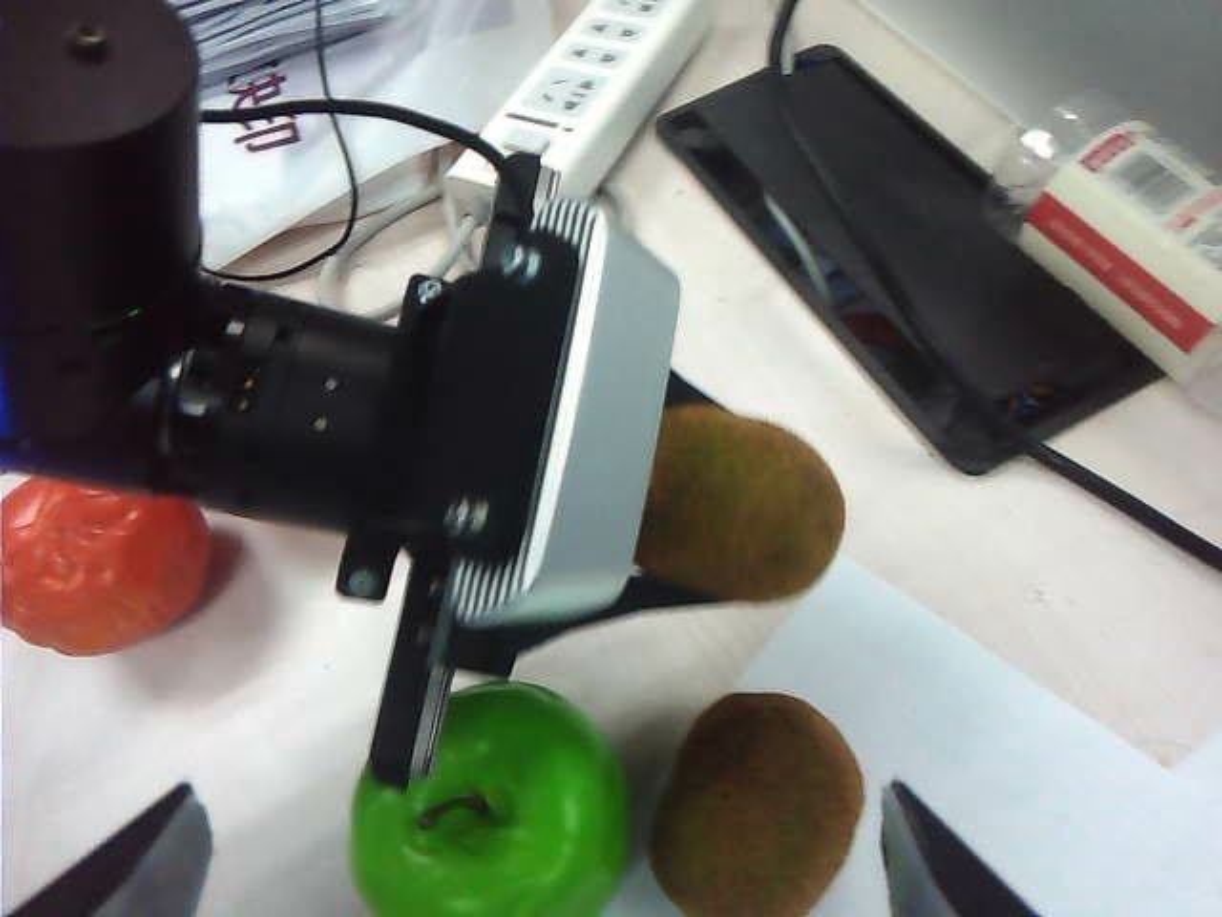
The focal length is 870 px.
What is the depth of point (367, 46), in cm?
48.9
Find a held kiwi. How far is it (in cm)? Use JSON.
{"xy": [737, 503], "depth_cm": 21.8}
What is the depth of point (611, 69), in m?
0.443
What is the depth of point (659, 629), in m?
0.329
